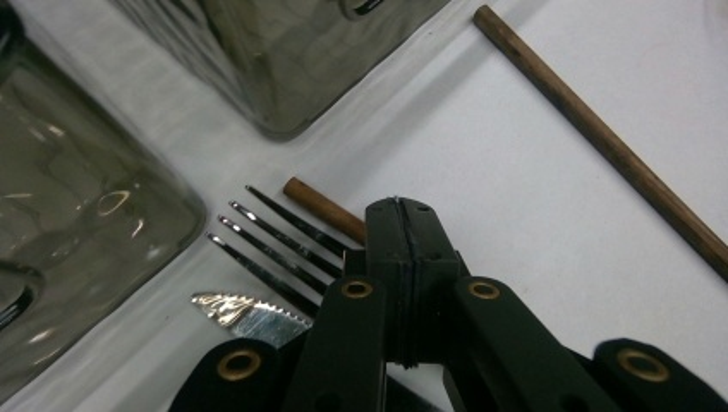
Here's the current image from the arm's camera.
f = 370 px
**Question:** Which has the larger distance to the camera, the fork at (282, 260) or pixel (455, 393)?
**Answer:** The fork at (282, 260).

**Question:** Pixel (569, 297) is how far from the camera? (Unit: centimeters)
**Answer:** Roughly 11.6 centimeters.

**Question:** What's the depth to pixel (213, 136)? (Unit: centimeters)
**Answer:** Roughly 13.4 centimeters.

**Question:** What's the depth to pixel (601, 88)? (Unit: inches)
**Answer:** Roughly 5.6 inches.

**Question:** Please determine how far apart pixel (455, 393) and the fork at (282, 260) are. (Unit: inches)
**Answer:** Roughly 2.6 inches.

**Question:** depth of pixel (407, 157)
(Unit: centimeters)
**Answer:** Roughly 13.2 centimeters.

